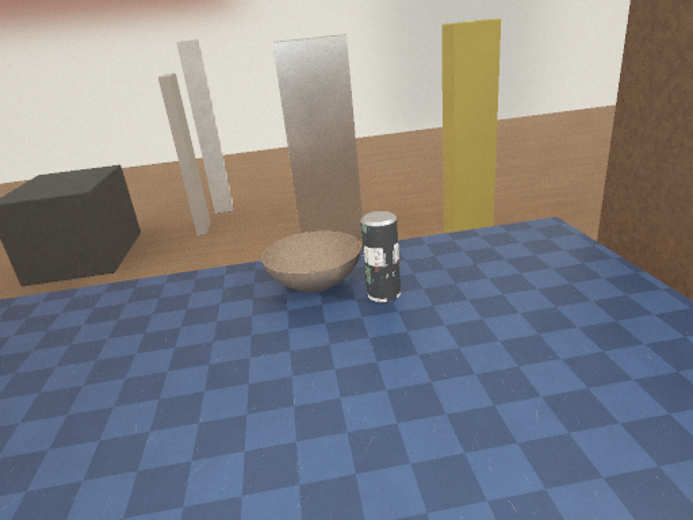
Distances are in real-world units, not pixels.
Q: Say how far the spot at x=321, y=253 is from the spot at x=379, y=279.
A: 0.183 m
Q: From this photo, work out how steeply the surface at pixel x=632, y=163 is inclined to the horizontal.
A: 90 deg
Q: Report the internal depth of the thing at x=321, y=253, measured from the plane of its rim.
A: 0.057 m
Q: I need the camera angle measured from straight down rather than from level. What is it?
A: 65 deg
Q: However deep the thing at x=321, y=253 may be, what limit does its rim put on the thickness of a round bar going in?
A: 0.164 m
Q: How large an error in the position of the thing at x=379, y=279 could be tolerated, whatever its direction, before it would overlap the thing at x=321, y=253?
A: 0.021 m
